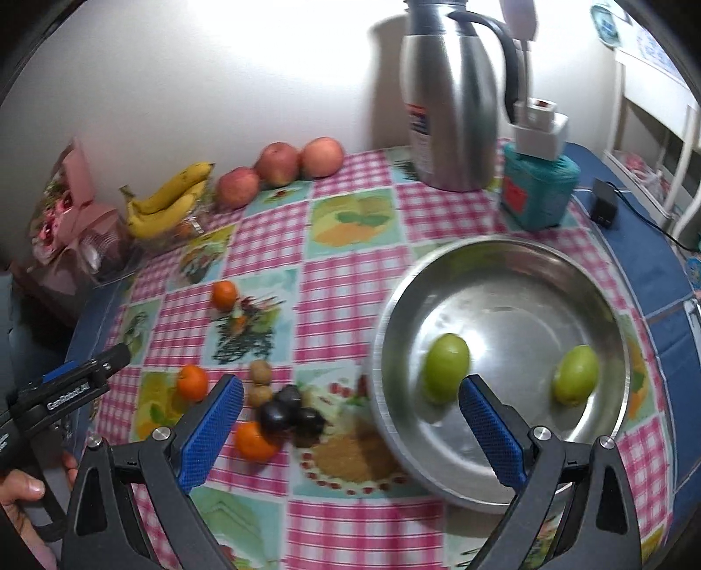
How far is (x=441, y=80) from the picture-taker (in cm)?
21.0

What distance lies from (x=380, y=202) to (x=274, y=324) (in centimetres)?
20.6

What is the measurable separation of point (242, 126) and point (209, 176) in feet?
0.397

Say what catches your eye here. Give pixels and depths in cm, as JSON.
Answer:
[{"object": "steel bowl", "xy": [517, 254], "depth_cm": 22.1}, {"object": "teal box", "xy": [541, 193], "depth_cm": 21.1}, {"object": "steel thermos jug", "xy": [456, 97], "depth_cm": 22.0}]

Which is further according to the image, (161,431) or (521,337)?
(521,337)

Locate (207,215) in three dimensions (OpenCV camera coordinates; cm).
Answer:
(-25.5, -15.5, 41.9)

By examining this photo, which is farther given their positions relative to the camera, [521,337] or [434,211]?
[434,211]

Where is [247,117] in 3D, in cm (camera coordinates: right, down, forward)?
(-18.0, -32.6, 36.8)

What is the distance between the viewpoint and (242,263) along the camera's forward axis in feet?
1.118

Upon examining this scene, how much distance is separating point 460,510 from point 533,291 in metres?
0.206

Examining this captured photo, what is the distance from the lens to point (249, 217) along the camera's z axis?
0.402 metres

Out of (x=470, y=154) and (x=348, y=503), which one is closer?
(x=348, y=503)

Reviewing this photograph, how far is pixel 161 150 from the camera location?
0.384 metres

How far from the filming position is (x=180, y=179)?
379 mm

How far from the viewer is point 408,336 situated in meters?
0.224

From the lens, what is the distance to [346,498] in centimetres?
17.0

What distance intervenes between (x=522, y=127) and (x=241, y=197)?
1.375 feet

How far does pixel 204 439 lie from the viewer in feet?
0.229
